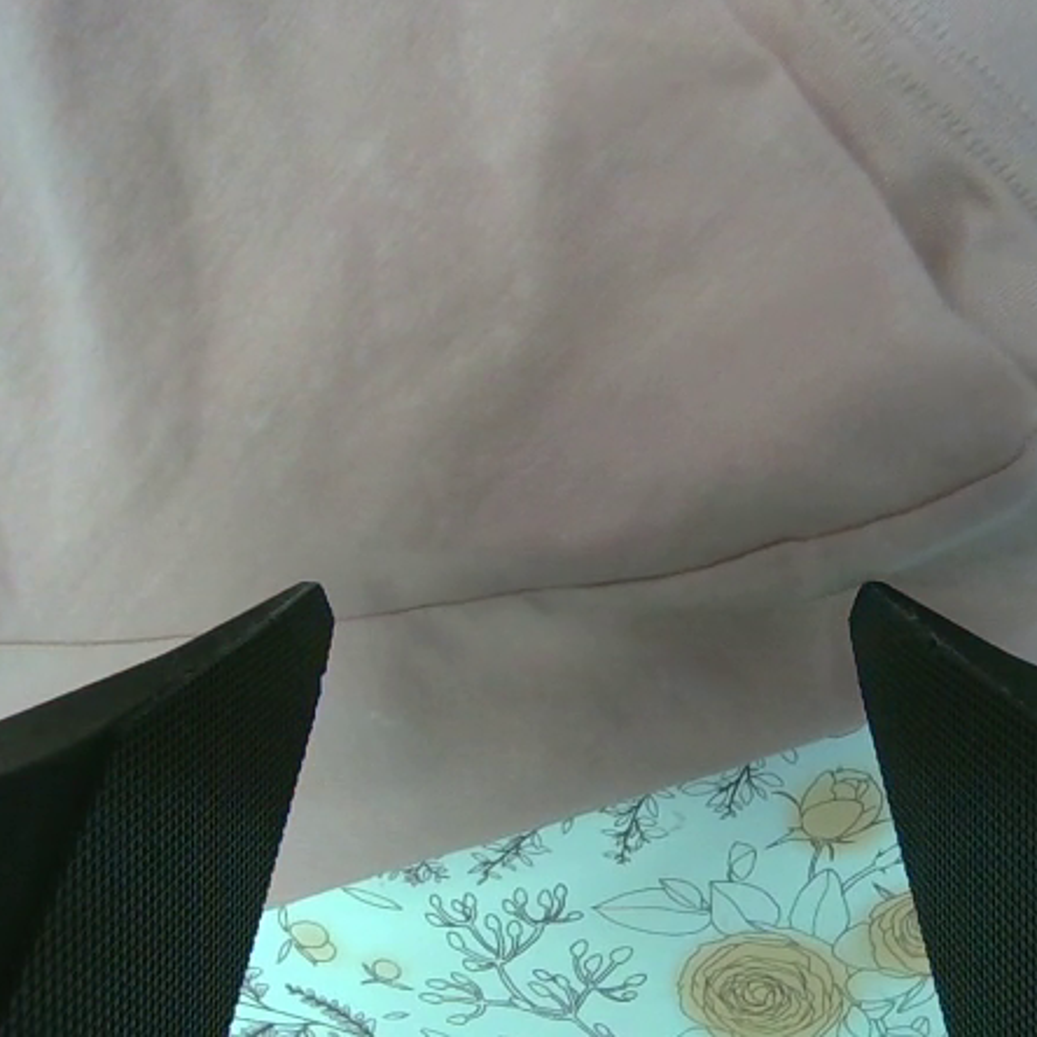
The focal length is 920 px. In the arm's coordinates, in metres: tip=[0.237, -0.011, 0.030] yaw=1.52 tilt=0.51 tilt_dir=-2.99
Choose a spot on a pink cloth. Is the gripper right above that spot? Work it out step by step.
Pink cloth: at (587, 290)
Spot straight below the gripper: (598, 564)
Error right in the image ≈ -0.003 m
Error up in the image ≈ 0.047 m
Image right, in the arm's axes = (cos(yaw), sin(yaw)) = (cos(1.52), sin(1.52)) = (0.051, 0.999)
Image up, in the arm's axes = (-sin(yaw), cos(yaw)) = (-0.999, 0.051)
Move = error right * image right + error up * image up = -0.003 * (0.051, 0.999) + 0.047 * (-0.999, 0.051) = (-0.047, -0.001) m
Target = tip + move = (0.237, -0.011) + (-0.047, -0.001) = (0.190, -0.012) m
Distance to move = sqrt((-0.047)^2 + (-0.001)^2) = 0.047 m
Lined up (within 0.02 m)? 0.047 >= 0.02, so no
